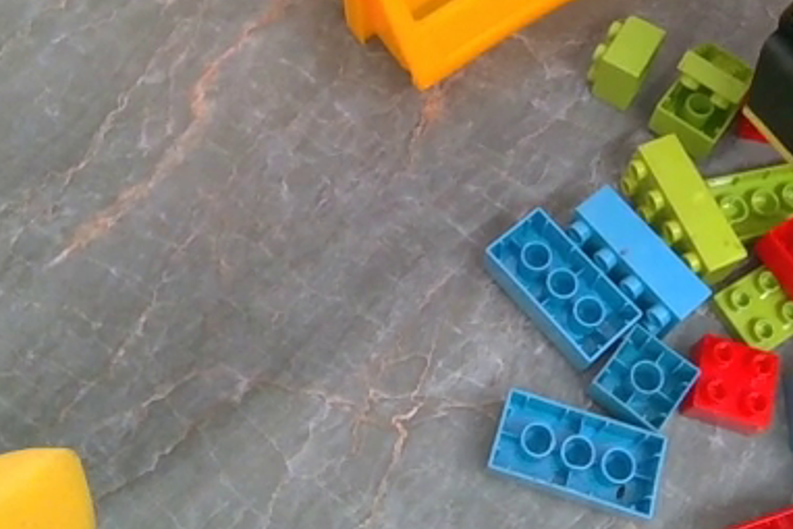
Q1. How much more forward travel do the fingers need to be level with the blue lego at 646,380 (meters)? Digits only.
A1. 0.198

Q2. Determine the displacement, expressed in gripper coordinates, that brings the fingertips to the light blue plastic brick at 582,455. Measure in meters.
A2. 0.039 to the right, then 0.162 down, then 0.173 forward

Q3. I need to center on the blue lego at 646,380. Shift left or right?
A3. right

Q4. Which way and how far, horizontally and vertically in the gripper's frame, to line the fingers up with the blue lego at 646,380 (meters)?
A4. 0.067 to the right, then 0.145 down

